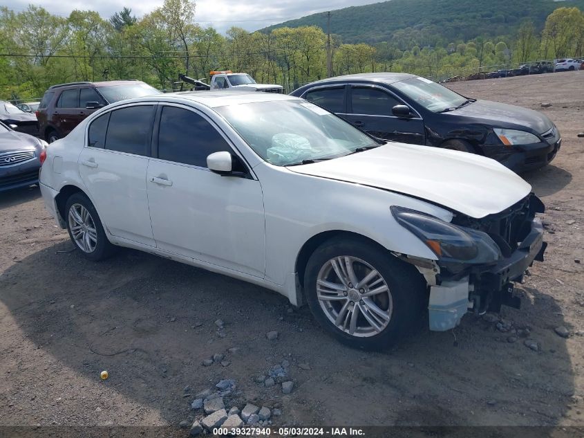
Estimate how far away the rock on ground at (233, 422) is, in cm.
276.2
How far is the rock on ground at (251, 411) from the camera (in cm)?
283.6
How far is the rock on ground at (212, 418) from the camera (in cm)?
277.3
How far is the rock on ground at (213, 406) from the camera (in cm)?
290.2
